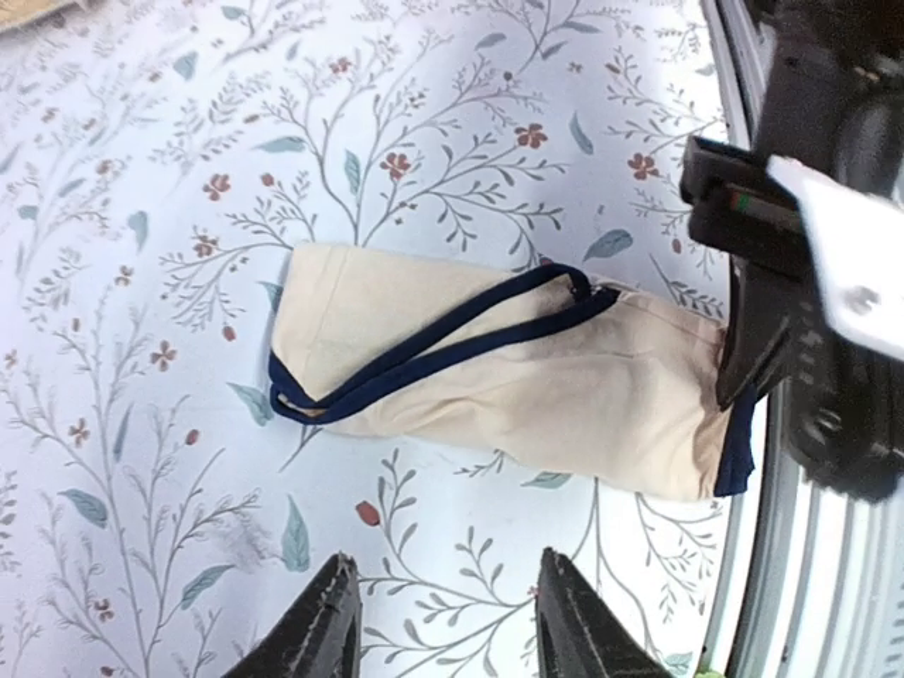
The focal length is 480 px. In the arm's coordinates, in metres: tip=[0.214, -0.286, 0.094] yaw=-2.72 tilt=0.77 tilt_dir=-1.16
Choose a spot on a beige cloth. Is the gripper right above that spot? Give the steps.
Beige cloth: at (608, 399)
Going straight down, the gripper lands at: (446, 536)
Gap right in the picture ≈ 0.064 m
Gap up in the picture ≈ 0.053 m
Picture right, in the arm's axes = (cos(yaw), sin(yaw)) = (cos(-2.72), sin(-2.72)) = (-0.912, -0.409)
Picture up, in the arm's axes = (-sin(yaw), cos(yaw)) = (0.409, -0.912)
Move = gap right × picture right + gap up × picture up = 0.064 × (-0.912, -0.409) + 0.053 × (0.409, -0.912) = (-0.037, -0.075) m
New position = tip + move = (0.214, -0.286) + (-0.037, -0.075) = (0.177, -0.361) m
Length of the move = √((-0.037)² + (-0.075)²) = 0.084 m
Lined up (within 0.02 m)? 0.084 ≥ 0.02, so no
